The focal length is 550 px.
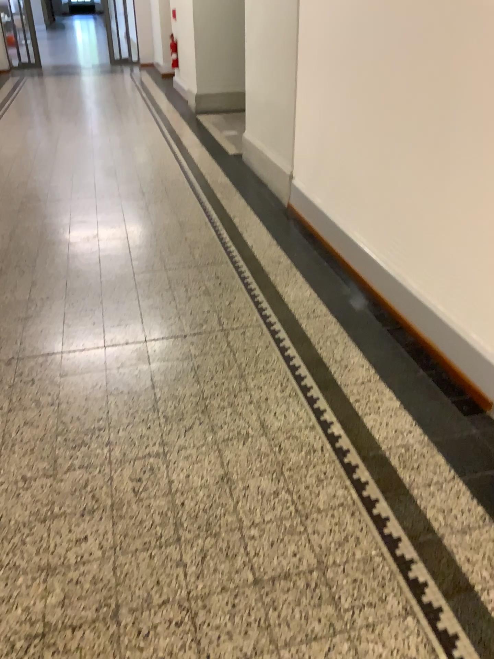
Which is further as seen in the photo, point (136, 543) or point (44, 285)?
point (44, 285)

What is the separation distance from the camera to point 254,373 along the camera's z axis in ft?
8.28

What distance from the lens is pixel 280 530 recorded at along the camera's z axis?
5.85 feet

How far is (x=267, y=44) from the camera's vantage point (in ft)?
14.1

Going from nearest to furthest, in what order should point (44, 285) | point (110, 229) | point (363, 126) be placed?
point (363, 126) → point (44, 285) → point (110, 229)

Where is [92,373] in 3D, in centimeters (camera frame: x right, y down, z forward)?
(-71, 24, 254)

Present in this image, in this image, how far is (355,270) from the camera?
339 centimetres

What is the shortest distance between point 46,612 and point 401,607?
101cm

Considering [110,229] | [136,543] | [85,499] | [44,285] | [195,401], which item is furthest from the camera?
[110,229]

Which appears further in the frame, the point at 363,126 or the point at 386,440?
the point at 363,126

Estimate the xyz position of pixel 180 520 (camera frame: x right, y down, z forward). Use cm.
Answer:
(-22, 66, 182)

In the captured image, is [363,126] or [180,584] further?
[363,126]

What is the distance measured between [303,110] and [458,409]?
2538 mm

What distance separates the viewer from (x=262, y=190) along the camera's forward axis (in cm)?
485

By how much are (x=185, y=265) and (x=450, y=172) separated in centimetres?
176

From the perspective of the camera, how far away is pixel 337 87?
3.34m

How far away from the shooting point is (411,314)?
108 inches

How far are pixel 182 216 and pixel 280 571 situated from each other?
3.15 m

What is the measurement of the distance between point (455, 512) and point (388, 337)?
111 centimetres

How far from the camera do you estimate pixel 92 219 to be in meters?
4.27

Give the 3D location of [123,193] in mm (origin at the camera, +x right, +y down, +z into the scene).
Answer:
(-1071, -1130, 4797)

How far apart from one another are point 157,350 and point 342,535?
1.31 metres

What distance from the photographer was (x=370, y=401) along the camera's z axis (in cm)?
235
